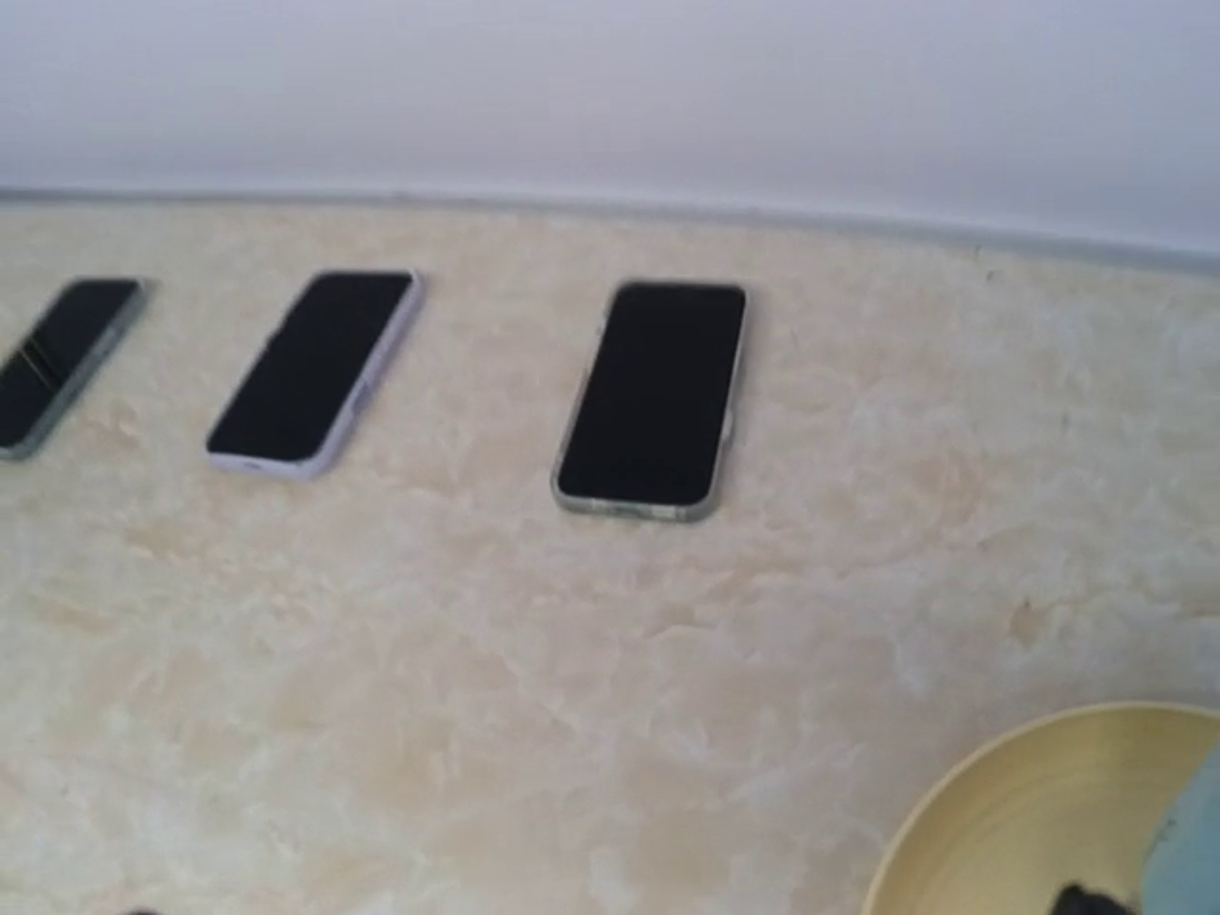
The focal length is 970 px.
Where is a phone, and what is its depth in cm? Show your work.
Location: (650, 427)
Opposite edges: (583, 382), (730, 415)
Size in the image = sqrt((730 - 583)^2 + (415 - 382)^2) = 151 px
Physical size ≈ 7.5 cm
Distance = focal length * physical size / size in the image = 970 * 7.5 / 151 = 48.2 cm
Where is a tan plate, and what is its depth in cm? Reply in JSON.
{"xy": [1060, 801], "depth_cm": 30.2}
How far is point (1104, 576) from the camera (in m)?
0.371
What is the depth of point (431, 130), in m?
0.611
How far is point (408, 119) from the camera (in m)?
0.610
